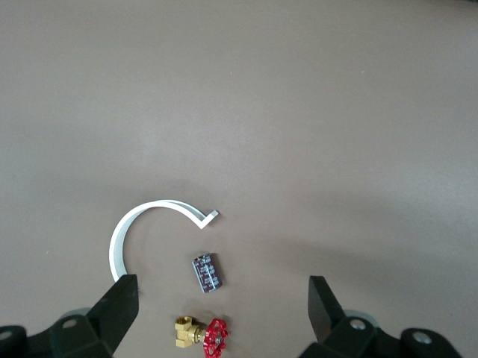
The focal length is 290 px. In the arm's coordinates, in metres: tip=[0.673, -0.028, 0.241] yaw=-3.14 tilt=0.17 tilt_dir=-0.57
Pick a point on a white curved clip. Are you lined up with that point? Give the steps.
White curved clip: pixel (120, 239)
Where the gripper would land: (259, 226)
Error right in the image ≈ -0.207 m
Error up in the image ≈ -0.020 m
Image right, in the arm's axes = (cos(yaw), sin(yaw)) = (cos(-3.14), sin(-3.14)) = (-1.000, -0.002)
Image up, in the arm's axes = (-sin(yaw), cos(yaw)) = (0.002, -1.000)
Move = error right * image right + error up * image up = -0.207 * (-1.000, -0.002) + (-0.020) * (0.002, -1.000) = (0.207, 0.020) m
New position = tip + move = (0.673, -0.028) + (0.207, 0.020) = (0.880, -0.008) m
Length of the move = sqrt(0.207^2 + 0.020^2) = 0.208 m
Lined up (within 0.02 m)? 0.208 >= 0.02, so no
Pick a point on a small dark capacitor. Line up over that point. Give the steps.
Small dark capacitor: pixel (208, 273)
Where the gripper would land: (259, 226)
Error right in the image ≈ -0.069 m
Error up in the image ≈ -0.061 m
Image right, in the arm's axes = (cos(yaw), sin(yaw)) = (cos(-3.14), sin(-3.14)) = (-1.000, -0.002)
Image up, in the arm's axes = (-sin(yaw), cos(yaw)) = (0.002, -1.000)
Move = error right * image right + error up * image up = -0.069 * (-1.000, -0.002) + (-0.061) * (0.002, -1.000) = (0.069, 0.061) m
New position = tip + move = (0.673, -0.028) + (0.069, 0.061) = (0.742, 0.033) m
Length of the move = sqrt(0.069^2 + 0.061^2) = 0.092 m
Lined up to begin with (within 0.02 m)? 0.092 >= 0.02, so no
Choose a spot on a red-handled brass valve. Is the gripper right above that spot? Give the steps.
Red-handled brass valve: pixel (205, 335)
Where the gripper would land: (259, 226)
Error right in the image ≈ -0.070 m
Error up in the image ≈ -0.140 m
Image right, in the arm's axes = (cos(yaw), sin(yaw)) = (cos(-3.14), sin(-3.14)) = (-1.000, -0.002)
Image up, in the arm's axes = (-sin(yaw), cos(yaw)) = (0.002, -1.000)
Move = error right * image right + error up * image up = -0.070 * (-1.000, -0.002) + (-0.140) * (0.002, -1.000) = (0.070, 0.140) m
New position = tip + move = (0.673, -0.028) + (0.070, 0.140) = (0.743, 0.112) m
Length of the move = sqrt(0.070^2 + 0.140^2) = 0.157 m
Lined up (within 0.02 m)? 0.157 >= 0.02, so no
